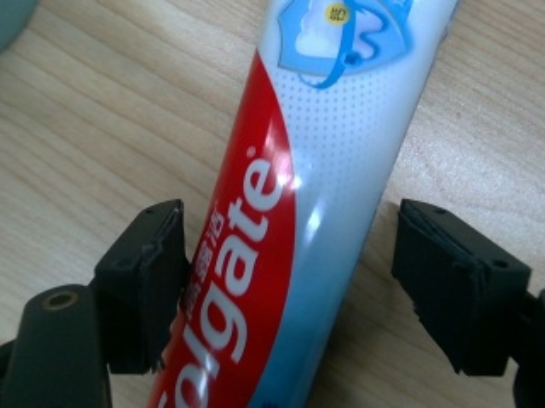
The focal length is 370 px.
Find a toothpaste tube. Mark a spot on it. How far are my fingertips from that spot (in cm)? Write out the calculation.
Where the fingertips would meet: pixel (287, 225), depth ≈ 11.2 cm
Toothpaste tube: pixel (343, 63), depth ≈ 8.4 cm
Ahead = object depth - fingertip depth = 8.4 - 11.2 = -2.8 cm
Right of the fingertips ≈ 1.0 cm
Down from the fingertips ≈ -3.8 cm
Distance = √(ahead² + right² + down²) = √((-2.8)² + 1.0² + (-3.8)²) = 4.8 cm
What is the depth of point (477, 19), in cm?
10.4
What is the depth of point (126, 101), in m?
0.120
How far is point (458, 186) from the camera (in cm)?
10.5
